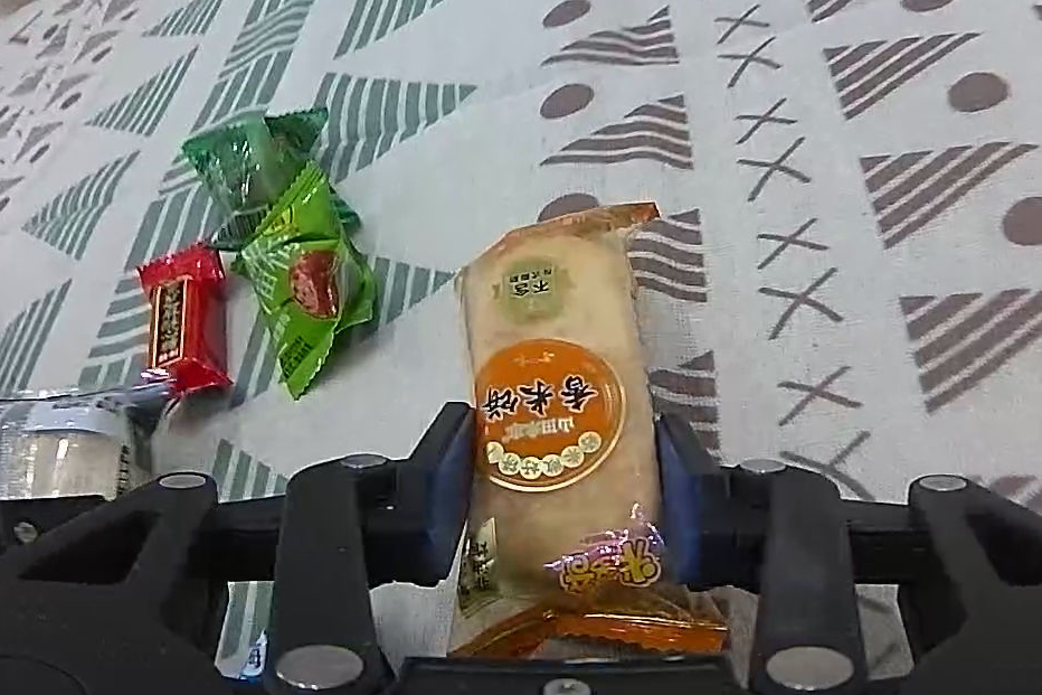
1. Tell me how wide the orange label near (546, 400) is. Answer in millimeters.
23 millimeters, roughly.
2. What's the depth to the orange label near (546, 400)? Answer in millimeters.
128 millimeters from the camera.
